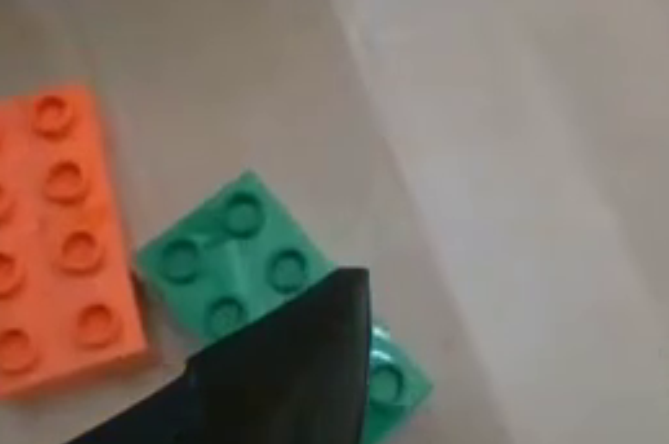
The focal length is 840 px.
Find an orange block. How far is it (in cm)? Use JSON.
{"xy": [37, 241], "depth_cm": 17.5}
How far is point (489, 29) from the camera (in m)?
0.230
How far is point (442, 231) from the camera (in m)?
0.210
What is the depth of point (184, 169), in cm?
20.5
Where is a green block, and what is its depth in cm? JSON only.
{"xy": [246, 274], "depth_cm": 17.9}
